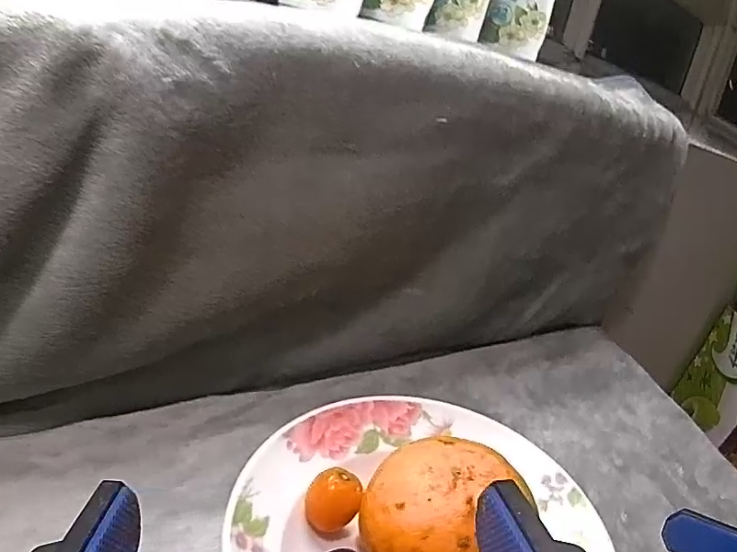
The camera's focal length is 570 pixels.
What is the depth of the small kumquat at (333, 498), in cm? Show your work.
Physical span ~ 2.9 cm
Opposite edges: (309, 525), (355, 475)
Span in pixels = sqrt((355 - 309)**2 + (525 - 475)**2) = 68 px
Distance = focal length * physical span / span in pixels = 570 * 2.9 / 68 = 24.3 cm
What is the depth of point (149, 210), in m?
0.21
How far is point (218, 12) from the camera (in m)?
0.20
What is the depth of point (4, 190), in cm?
18.1
